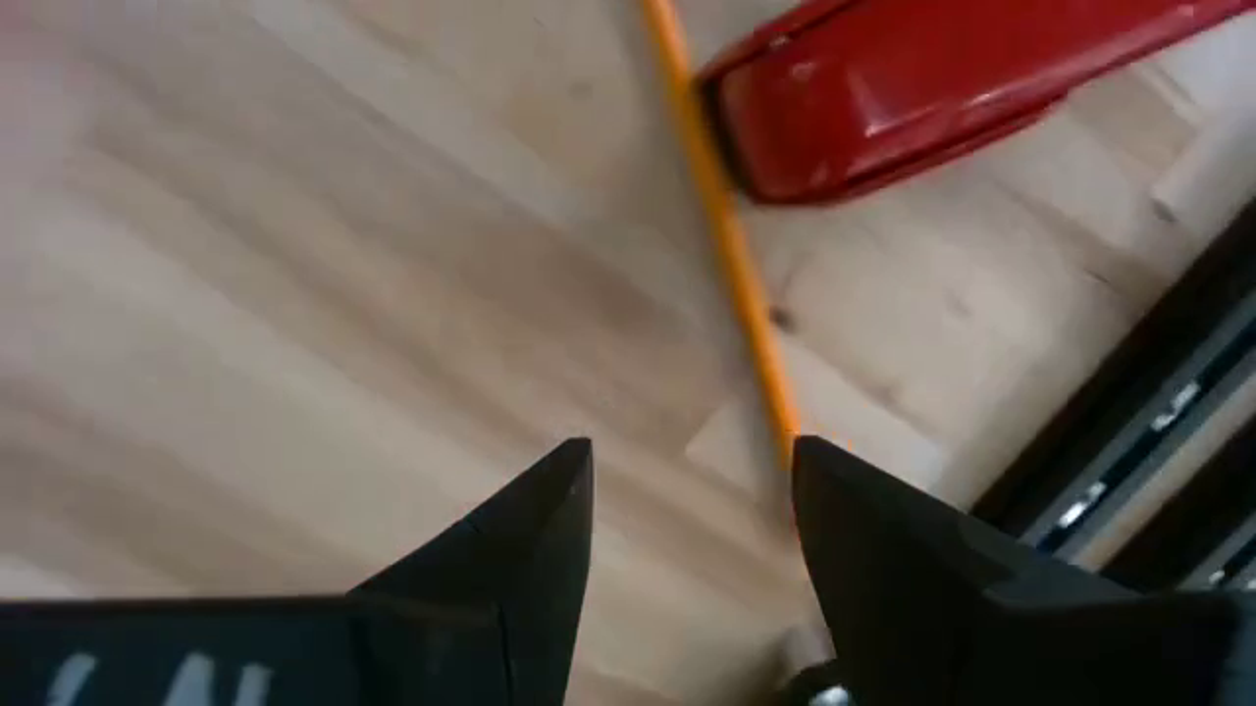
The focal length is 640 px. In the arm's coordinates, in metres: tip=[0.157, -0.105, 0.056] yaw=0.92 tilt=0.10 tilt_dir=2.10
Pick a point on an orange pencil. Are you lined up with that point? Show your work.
Orange pencil: at (731, 265)
Going straight down, the gripper lands at: (668, 353)
Error right in the picture ≈ 0.017 m
Error up in the picture ≈ 0.024 m
Picture right, in the arm's axes = (cos(yaw), sin(yaw)) = (cos(0.92), sin(0.92)) = (0.606, 0.796)
Picture up, in the arm's axes = (-sin(yaw), cos(yaw)) = (-0.796, 0.606)
Move = error right × picture right + error up × picture up = 0.017 × (0.606, 0.796) + 0.024 × (-0.796, 0.606) = (-0.009, 0.028) m
New position = tip + move = (0.157, -0.105) + (-0.009, 0.028) = (0.148, -0.077) m
Distance to move = √((-0.009)² + 0.028²) = 0.029 m
Lined up (within 0.02 m)? 0.029 ≥ 0.02, so no
